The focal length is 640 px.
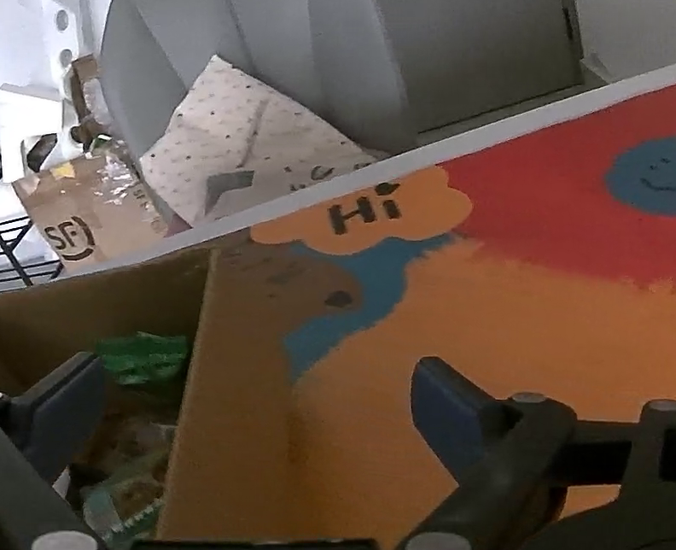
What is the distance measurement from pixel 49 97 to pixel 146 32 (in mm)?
817

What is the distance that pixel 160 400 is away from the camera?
1.025 ft

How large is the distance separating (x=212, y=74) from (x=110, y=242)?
0.989 m

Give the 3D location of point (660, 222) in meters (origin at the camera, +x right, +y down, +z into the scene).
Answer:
(0.198, -0.027, 0.354)

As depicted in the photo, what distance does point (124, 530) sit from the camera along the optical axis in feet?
0.736

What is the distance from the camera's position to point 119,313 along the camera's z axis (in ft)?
0.999

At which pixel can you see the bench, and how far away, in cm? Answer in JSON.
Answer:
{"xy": [533, 331], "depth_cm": 32.6}

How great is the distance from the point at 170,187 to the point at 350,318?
660 mm

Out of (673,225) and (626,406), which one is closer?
(626,406)

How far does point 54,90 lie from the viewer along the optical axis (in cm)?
168.7

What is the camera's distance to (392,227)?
17.21 inches

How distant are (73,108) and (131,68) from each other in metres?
0.792

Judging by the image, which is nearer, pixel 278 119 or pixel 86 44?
pixel 278 119

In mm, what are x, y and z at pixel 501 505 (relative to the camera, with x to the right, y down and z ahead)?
(19, 27, 69)

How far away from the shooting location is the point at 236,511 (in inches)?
8.47

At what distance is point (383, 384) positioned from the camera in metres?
0.332

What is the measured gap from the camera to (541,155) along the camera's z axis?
449 mm

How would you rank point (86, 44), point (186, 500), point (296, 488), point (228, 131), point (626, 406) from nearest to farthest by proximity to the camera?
point (186, 500) < point (626, 406) < point (296, 488) < point (228, 131) < point (86, 44)
